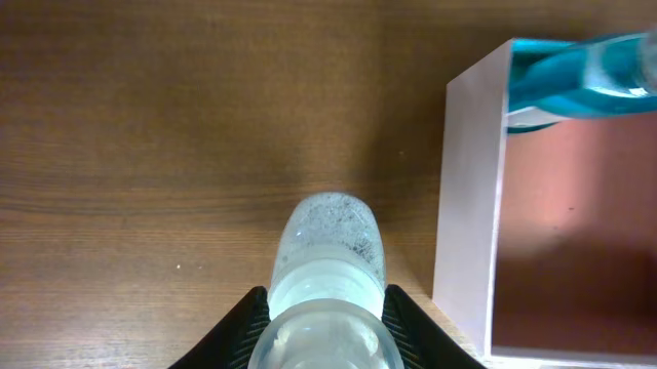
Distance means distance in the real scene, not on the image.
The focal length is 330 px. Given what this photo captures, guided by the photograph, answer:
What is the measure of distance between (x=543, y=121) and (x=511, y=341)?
14.5 cm

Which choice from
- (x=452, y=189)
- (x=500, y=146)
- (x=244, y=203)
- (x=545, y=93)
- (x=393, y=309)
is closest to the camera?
(x=393, y=309)

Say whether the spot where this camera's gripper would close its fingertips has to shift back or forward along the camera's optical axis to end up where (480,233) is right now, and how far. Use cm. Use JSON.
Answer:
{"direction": "forward", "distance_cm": 11.4}

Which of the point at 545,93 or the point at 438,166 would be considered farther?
the point at 438,166

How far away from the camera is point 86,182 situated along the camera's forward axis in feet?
0.905

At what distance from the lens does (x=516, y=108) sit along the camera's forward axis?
194 millimetres

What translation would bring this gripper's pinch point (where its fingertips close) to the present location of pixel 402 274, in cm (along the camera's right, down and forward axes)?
(6.4, 4.3, 19.1)

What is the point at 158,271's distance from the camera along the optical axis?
0.279 m

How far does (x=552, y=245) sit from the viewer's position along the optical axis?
290 mm

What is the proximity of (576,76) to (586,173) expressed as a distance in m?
0.179

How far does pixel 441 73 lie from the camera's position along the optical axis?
11.21 inches

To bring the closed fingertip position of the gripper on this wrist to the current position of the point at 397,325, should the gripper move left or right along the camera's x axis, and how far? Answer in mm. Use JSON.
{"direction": "right", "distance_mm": 17}

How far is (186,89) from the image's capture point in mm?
278

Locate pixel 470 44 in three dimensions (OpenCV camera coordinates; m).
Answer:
(0.122, -0.121, 0.285)

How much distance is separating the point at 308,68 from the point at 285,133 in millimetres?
59

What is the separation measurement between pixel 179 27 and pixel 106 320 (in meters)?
0.255

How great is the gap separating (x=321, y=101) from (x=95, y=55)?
19.3 centimetres

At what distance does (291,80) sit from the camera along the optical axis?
280 mm

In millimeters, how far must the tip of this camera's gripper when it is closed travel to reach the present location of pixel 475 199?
159

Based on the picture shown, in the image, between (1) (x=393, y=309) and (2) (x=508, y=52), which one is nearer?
(1) (x=393, y=309)

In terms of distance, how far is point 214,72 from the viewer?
0.278m

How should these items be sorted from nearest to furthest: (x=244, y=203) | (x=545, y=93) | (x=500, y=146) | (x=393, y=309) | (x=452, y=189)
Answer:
(x=393, y=309) → (x=545, y=93) → (x=500, y=146) → (x=452, y=189) → (x=244, y=203)

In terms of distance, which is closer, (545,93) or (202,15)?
(545,93)

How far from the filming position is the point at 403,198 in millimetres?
285

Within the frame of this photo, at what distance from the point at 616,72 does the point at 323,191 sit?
19.8 cm

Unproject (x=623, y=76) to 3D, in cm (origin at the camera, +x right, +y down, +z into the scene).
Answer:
(13.0, -4.8, 14.6)

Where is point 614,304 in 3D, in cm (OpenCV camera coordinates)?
(25.0, 10.5, 29.0)
